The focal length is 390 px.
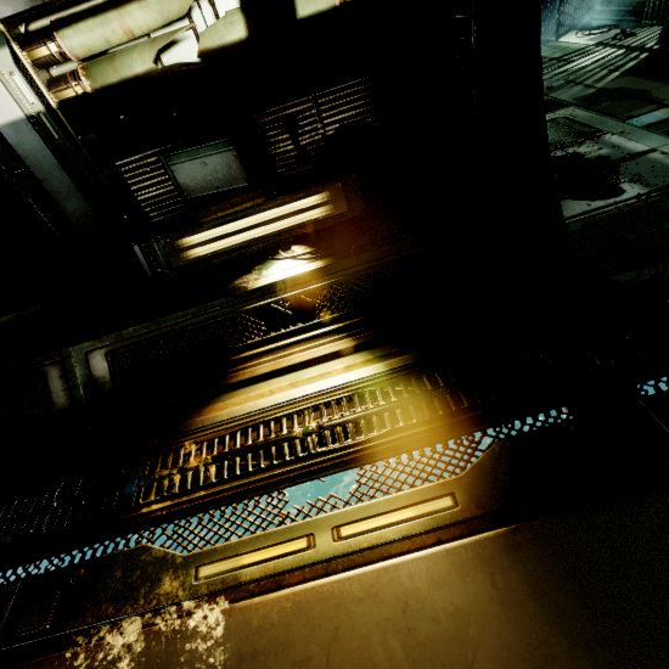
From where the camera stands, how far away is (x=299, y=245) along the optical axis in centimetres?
336

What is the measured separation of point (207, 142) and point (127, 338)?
1740mm

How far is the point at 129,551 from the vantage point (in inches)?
87.3

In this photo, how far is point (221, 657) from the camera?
1784 mm

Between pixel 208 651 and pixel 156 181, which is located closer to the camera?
pixel 208 651

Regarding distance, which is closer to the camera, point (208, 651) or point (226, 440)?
point (208, 651)

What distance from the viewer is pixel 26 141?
3759mm

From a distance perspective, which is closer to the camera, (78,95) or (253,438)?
(253,438)

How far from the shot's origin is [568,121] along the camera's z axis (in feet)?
16.0

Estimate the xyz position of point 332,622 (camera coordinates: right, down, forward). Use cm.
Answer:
(-1, 129, 177)

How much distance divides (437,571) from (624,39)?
12.0 m

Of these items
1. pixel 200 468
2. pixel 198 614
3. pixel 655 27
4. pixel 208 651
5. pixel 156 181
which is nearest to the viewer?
pixel 208 651

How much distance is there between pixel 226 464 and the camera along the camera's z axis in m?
2.53

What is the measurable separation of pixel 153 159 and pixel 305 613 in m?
4.36

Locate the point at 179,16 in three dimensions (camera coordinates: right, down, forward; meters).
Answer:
(-1.35, -2.78, 3.36)

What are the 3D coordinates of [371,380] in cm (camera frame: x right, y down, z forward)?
(25, 31, 267)

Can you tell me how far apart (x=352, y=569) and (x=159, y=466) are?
150 cm

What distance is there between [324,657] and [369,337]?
1.93m

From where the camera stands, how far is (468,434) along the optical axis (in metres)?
2.31

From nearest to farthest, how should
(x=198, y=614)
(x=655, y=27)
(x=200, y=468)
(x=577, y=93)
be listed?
(x=198, y=614), (x=200, y=468), (x=577, y=93), (x=655, y=27)

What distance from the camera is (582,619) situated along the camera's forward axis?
1.56 metres

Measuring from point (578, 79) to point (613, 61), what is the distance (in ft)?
3.53

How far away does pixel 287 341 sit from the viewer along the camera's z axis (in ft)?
10.2
